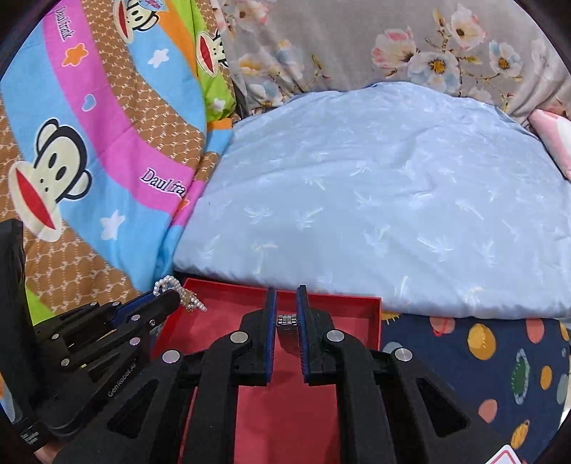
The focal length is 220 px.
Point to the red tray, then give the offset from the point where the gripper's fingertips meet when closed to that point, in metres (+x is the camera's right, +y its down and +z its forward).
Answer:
(343,303), offset (0.058, 0.030, 0.090)

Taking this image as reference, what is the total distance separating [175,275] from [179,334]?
12.0cm

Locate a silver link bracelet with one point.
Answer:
(287, 320)

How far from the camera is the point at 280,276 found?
10.12 inches

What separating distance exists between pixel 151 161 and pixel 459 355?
0.61m

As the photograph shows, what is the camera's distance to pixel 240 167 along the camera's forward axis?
0.46 meters

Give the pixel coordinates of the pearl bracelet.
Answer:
(168, 285)

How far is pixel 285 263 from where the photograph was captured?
10.55 inches

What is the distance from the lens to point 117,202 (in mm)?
330

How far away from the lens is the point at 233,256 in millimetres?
295

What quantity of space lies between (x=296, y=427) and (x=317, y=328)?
0.18 metres

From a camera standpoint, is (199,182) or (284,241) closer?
(284,241)

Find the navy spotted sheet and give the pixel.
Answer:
[482,361]

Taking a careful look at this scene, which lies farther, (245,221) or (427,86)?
(427,86)

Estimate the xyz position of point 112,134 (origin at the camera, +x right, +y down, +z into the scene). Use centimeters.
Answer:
(-37.6, -22.9, 32.4)

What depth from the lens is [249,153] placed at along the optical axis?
510 mm

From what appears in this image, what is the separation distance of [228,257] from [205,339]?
11.7 cm

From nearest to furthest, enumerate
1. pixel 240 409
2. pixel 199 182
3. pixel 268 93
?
pixel 240 409
pixel 199 182
pixel 268 93

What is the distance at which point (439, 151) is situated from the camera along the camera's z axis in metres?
0.37

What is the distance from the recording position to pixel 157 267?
0.30 meters

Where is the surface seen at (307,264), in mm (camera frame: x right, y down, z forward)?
(25, 28, 261)
